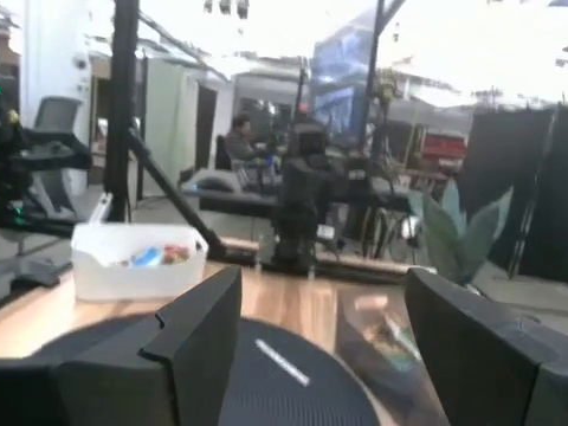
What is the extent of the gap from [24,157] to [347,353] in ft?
2.486

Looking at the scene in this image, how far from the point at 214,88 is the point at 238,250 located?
14.027ft

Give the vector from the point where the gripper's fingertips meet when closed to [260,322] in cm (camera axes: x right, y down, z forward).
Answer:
(-4.6, 14.1, 45.4)

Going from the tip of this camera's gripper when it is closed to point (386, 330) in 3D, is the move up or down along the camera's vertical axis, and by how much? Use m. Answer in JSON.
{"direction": "down", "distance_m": 0.142}

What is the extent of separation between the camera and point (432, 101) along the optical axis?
14.974 feet

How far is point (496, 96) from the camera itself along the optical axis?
4.346 metres

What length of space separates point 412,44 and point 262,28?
5.793ft

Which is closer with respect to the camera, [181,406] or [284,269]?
[181,406]

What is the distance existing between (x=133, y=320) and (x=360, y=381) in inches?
12.10

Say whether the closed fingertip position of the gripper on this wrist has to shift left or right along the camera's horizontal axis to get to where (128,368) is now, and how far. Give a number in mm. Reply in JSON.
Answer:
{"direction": "left", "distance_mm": 31}

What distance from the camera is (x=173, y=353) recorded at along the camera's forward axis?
0.198ft

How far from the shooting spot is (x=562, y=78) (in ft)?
13.764

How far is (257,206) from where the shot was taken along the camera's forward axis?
1.180 metres

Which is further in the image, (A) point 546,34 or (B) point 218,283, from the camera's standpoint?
(A) point 546,34

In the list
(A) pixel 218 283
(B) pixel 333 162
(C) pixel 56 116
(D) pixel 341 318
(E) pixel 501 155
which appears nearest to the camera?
(A) pixel 218 283

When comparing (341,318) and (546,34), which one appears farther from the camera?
(546,34)

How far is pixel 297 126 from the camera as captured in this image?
2.073ft

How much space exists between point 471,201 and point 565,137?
1.030m

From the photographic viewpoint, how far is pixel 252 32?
4.519 meters

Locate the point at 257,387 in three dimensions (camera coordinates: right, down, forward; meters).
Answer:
(-0.029, 0.191, 0.419)

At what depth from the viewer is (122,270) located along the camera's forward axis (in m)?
0.555

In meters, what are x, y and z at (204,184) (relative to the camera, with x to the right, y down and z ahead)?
(-0.254, -0.092, 1.228)

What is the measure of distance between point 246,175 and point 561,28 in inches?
179.20

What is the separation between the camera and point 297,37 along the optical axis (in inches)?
176.68

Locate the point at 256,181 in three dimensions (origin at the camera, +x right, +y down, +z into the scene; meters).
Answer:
(-0.096, -0.108, 1.333)

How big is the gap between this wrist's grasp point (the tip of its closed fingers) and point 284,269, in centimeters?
67.9

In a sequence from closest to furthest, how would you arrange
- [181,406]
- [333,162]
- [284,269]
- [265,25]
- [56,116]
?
[181,406] → [333,162] → [284,269] → [56,116] → [265,25]
